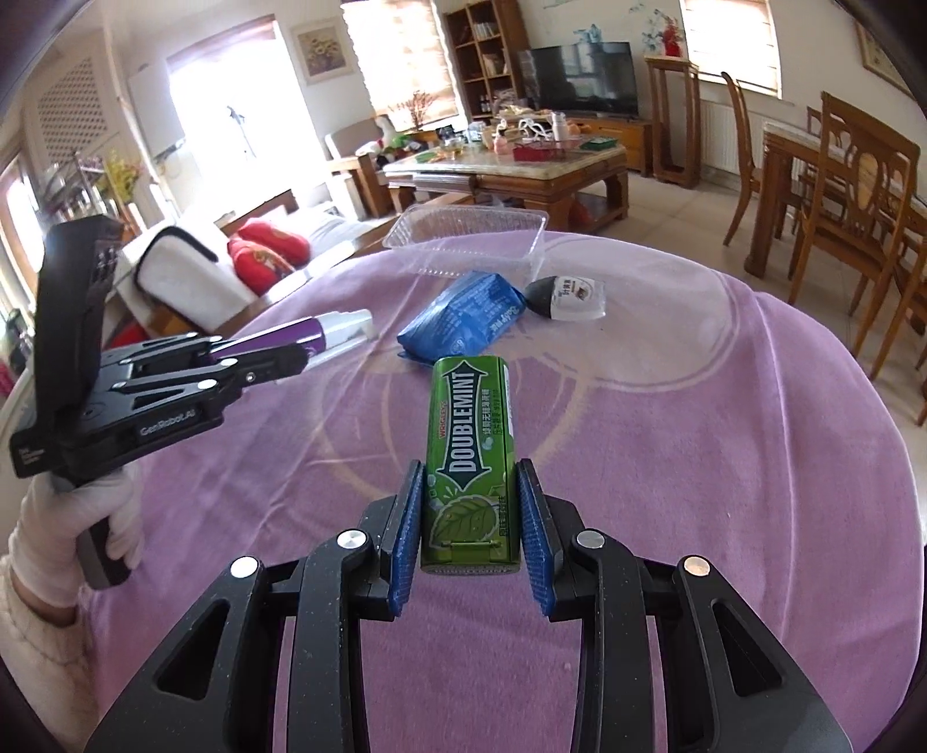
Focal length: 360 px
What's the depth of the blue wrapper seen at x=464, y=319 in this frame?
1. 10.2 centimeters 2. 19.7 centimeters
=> 2. 19.7 centimeters
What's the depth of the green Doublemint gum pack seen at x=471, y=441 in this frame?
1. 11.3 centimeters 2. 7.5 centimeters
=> 1. 11.3 centimeters
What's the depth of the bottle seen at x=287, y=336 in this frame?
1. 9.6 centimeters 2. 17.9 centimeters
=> 2. 17.9 centimeters
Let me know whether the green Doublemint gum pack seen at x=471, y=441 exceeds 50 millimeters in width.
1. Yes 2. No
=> 2. No
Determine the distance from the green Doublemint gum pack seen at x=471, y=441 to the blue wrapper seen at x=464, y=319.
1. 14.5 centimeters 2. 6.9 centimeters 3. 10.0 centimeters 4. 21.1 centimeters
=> 3. 10.0 centimeters
